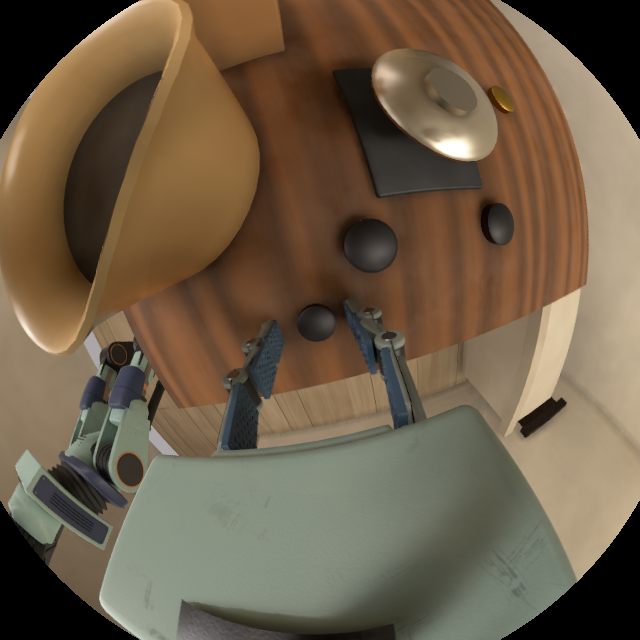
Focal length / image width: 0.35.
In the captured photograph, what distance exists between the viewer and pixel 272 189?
0.147 metres

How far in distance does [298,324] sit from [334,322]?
0.030 m

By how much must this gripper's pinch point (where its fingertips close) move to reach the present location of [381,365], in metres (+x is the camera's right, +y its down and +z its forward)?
(0.038, 0.014, -0.057)

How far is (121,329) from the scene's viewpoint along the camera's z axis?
3.304ft

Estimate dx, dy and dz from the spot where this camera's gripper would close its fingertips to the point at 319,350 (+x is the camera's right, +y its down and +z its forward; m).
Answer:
(0.005, 0.018, 0.030)

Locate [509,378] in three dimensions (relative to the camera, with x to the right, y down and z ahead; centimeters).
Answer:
(85.9, 26.5, 72.0)

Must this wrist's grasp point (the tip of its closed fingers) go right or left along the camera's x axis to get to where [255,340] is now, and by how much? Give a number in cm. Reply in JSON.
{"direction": "left", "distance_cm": 4.0}

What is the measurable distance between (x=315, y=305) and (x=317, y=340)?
3.0 centimetres

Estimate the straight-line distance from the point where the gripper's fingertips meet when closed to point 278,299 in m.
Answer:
0.041

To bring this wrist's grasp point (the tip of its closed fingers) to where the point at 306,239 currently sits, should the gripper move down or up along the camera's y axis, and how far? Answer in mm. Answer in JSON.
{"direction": "up", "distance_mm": 72}

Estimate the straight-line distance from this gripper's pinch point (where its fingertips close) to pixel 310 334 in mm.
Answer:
14

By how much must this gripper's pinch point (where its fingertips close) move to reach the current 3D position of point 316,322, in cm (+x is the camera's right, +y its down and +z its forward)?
(0.2, -0.8, 1.0)

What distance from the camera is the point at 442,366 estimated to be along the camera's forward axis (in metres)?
1.174

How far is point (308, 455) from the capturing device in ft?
0.137

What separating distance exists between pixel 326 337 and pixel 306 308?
0.099ft

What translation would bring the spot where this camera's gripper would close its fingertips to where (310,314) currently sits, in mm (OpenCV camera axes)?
(-2, -14, 7)

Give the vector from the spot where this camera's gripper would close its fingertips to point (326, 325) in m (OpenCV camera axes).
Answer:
(0.011, -0.005, 0.011)

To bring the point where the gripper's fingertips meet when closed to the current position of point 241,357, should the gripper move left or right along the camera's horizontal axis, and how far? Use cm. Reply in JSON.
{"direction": "left", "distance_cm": 7.0}

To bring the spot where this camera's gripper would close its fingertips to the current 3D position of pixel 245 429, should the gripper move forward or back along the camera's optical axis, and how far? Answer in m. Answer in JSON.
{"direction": "back", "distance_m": 0.080}

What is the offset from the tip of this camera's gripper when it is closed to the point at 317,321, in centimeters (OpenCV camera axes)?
(0.3, -0.9, 1.0)
